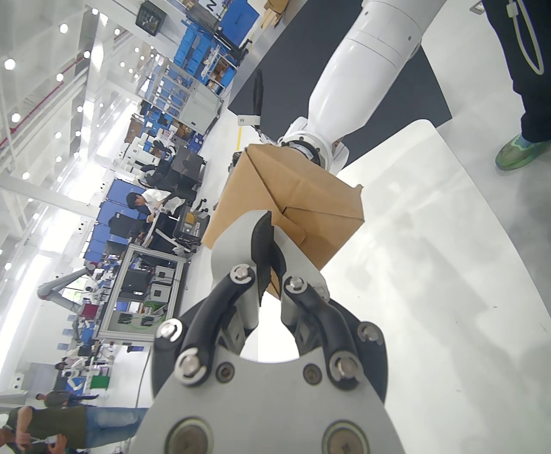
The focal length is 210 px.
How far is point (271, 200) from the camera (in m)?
0.14
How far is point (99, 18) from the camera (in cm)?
422.6
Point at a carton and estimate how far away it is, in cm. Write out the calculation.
Pixel: (297, 194)
Edges: (225, 187), (348, 239)
Size in the image = sqrt((348 - 225)^2 + (239 - 187)^2) = 134 px
Physical size ≈ 9.9 cm
Distance = focal length * physical size / size in the image = 210 * 9.9 / 134 = 15.5 cm
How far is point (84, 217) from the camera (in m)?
5.21
